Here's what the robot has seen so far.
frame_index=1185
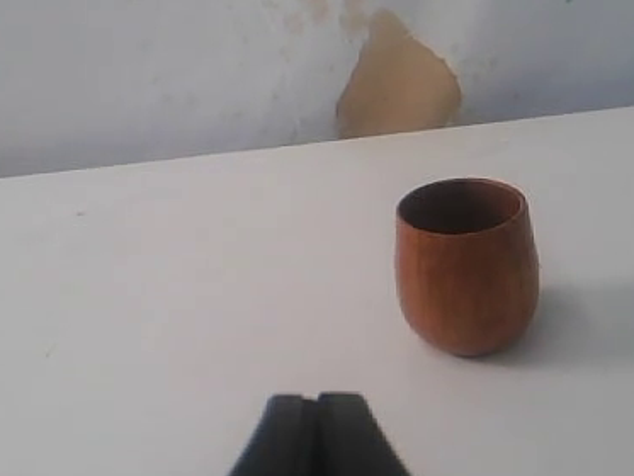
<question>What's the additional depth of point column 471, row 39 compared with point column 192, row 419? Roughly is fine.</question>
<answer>Approximately 294mm.</answer>
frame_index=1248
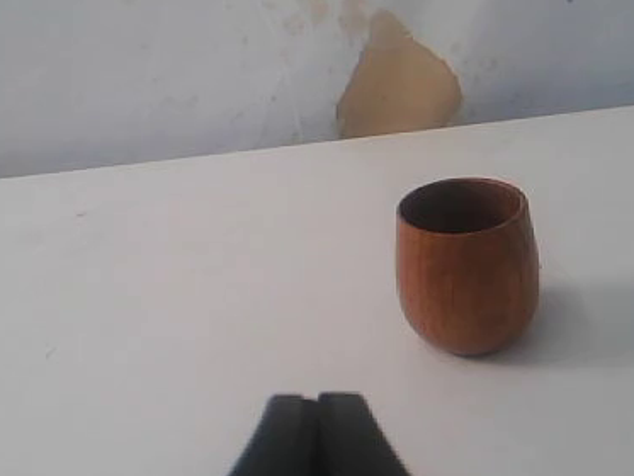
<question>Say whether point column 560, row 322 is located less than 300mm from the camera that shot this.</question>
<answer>No.</answer>
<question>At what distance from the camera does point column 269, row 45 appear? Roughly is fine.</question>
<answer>Approximately 722mm.</answer>
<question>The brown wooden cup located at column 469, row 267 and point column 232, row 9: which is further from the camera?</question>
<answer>Point column 232, row 9.</answer>
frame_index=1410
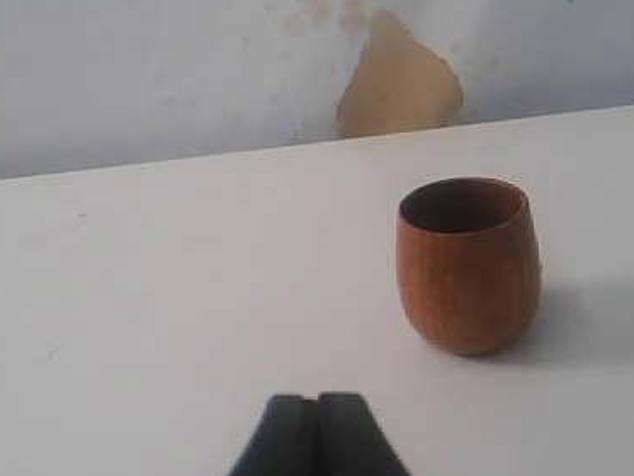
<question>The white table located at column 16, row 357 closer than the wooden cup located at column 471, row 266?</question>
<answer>No.</answer>
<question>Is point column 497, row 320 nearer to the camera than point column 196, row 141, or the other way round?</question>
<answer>Point column 497, row 320.</answer>
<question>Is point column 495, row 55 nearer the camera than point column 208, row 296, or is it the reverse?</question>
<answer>Point column 208, row 296.</answer>
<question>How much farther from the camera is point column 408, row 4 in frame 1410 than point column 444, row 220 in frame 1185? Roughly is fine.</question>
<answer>265mm.</answer>
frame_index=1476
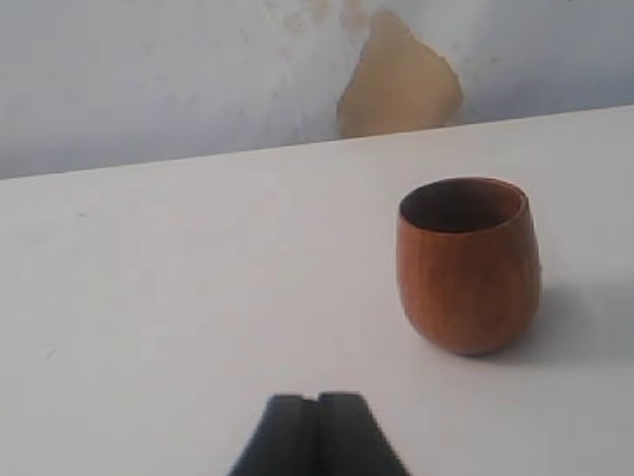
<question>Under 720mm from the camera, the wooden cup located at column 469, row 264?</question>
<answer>Yes.</answer>
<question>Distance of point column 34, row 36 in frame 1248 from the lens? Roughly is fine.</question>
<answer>Approximately 720mm.</answer>
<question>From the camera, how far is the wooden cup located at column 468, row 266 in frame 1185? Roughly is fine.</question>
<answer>Approximately 409mm.</answer>
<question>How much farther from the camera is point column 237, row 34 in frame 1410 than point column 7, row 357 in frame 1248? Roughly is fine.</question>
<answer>240mm.</answer>
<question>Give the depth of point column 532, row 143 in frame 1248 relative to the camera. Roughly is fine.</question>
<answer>Approximately 681mm.</answer>
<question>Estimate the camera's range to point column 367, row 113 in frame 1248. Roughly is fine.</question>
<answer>Approximately 750mm.</answer>
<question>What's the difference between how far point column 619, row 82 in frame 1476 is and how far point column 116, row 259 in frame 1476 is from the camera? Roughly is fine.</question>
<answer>Approximately 145mm.</answer>
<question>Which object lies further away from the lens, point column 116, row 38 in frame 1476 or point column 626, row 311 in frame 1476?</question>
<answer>Point column 116, row 38 in frame 1476.</answer>
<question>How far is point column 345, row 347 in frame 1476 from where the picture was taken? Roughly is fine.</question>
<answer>Approximately 464mm.</answer>
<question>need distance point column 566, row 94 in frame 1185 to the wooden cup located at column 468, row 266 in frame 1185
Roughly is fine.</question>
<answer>Approximately 391mm.</answer>
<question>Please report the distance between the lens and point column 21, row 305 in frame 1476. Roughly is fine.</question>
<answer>Approximately 565mm.</answer>
